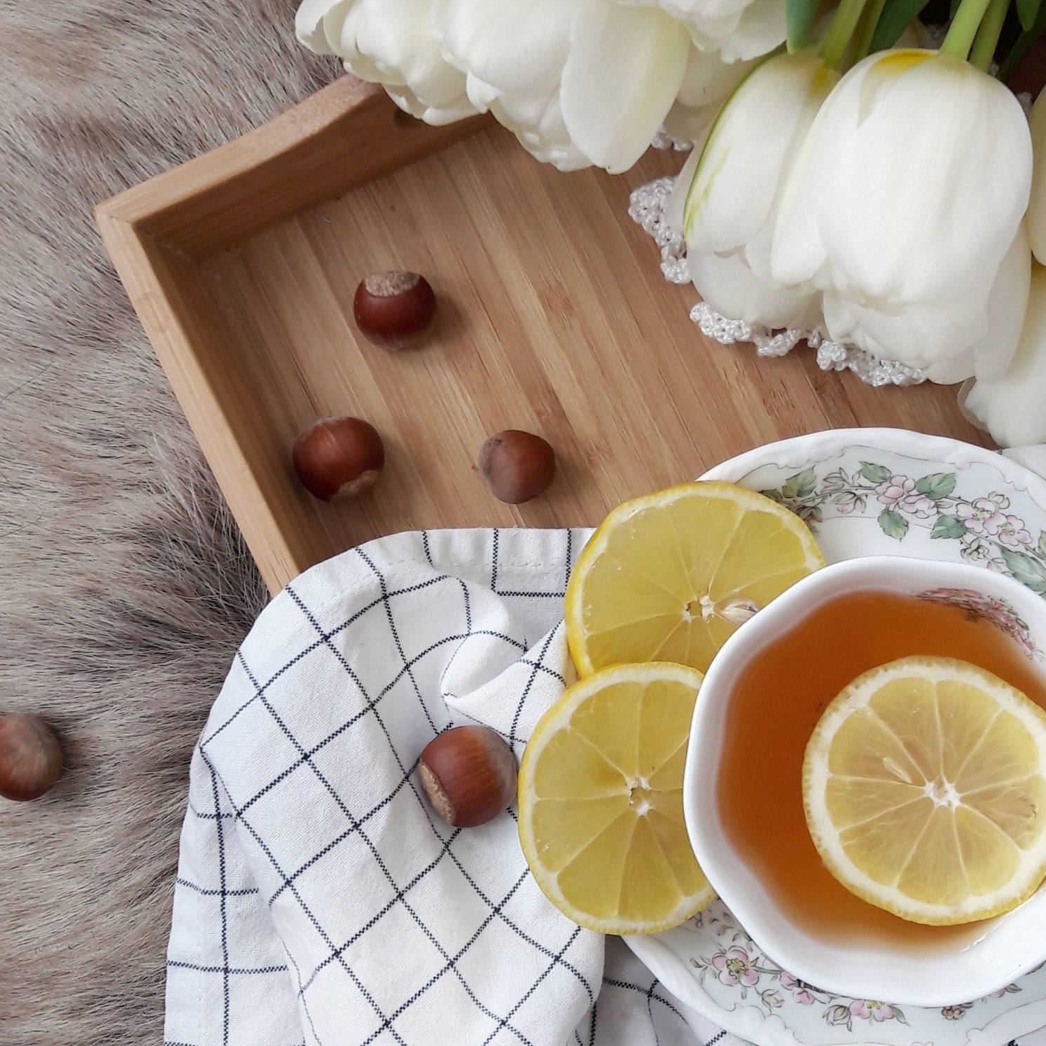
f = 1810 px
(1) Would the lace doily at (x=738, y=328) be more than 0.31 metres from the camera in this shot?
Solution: Yes
